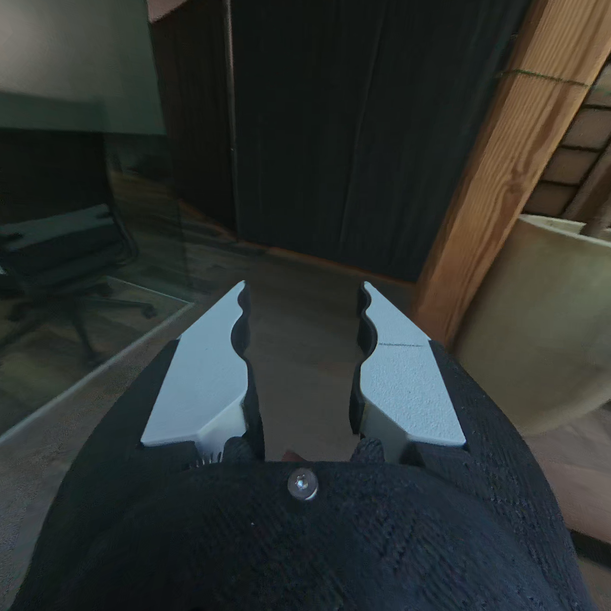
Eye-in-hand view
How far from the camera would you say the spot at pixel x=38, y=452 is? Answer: around 0.9 m
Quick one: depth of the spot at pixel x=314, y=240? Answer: around 2.3 m
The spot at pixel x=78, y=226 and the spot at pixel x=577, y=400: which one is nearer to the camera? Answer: the spot at pixel x=577, y=400
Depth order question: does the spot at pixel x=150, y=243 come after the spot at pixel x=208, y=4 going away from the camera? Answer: no
